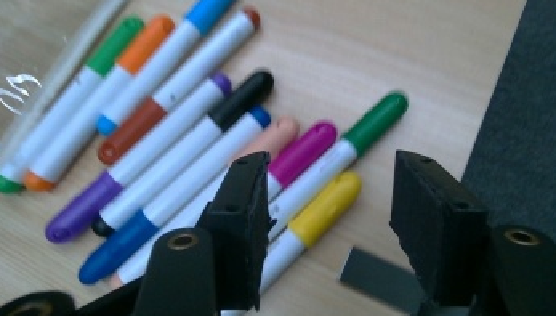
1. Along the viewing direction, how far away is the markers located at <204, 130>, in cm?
Its depth is about 21 cm.
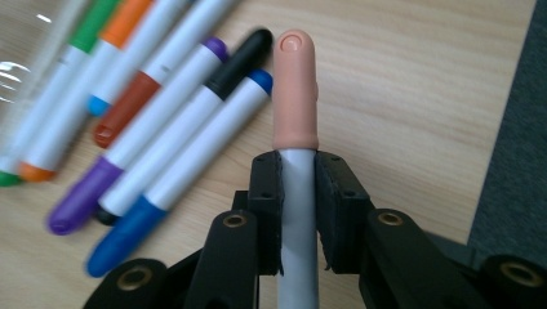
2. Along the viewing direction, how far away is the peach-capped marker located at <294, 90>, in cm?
Its depth is about 9 cm.
